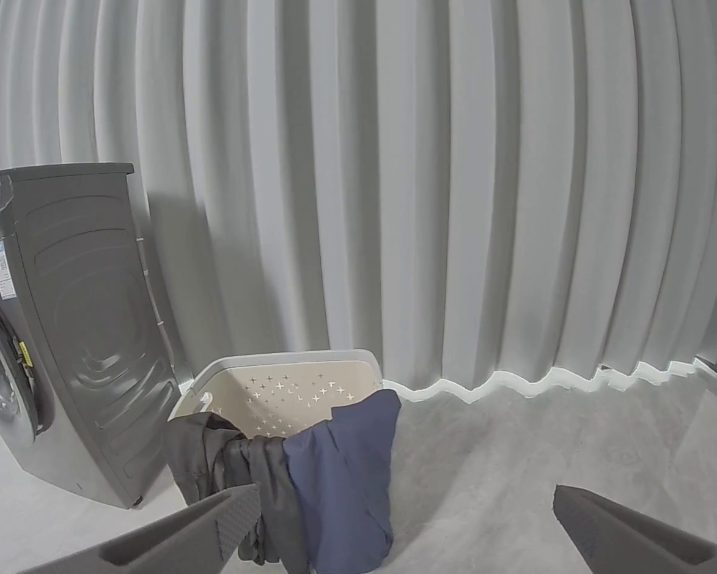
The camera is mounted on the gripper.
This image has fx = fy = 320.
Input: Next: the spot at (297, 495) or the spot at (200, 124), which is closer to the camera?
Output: the spot at (297, 495)
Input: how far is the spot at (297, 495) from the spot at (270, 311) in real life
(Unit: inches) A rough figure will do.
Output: 28 inches
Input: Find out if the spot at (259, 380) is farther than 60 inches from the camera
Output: no
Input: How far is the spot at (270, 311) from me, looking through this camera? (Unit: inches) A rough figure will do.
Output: 42 inches
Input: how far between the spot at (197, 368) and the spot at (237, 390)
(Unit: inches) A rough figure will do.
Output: 20 inches
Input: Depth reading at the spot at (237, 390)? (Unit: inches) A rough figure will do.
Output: 27 inches
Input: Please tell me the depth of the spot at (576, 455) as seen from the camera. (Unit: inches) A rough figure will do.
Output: 27 inches
